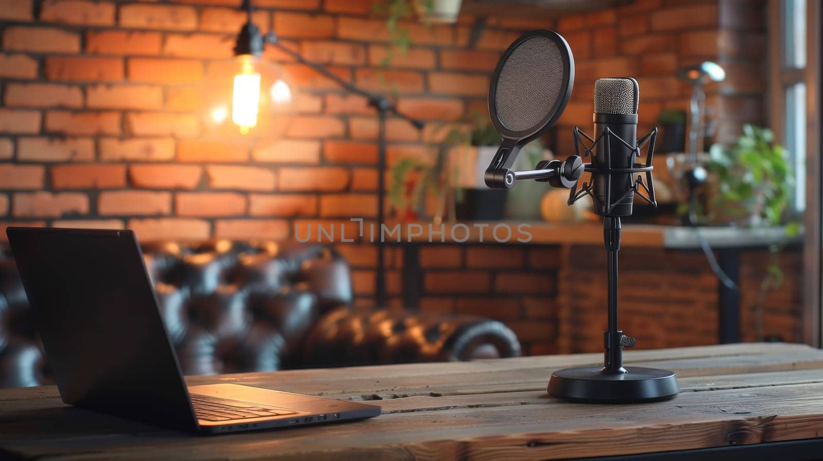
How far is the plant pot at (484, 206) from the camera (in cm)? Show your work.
Endpoints: (455, 204), (506, 204)
Actual size: about 15.3 cm
Size in the image = 506 - 455 = 51 px
Focal length: about 950 px
Depth = focal length * actual size / size in the image = 950 * 15.3 / 51 = 285.0 cm
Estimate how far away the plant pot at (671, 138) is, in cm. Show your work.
Endpoints: (670, 123), (670, 153)
Actual size: about 8.8 cm
Size in the image = 153 - 123 = 30 px
Depth = focal length * actual size / size in the image = 950 * 8.8 / 30 = 278.7 cm
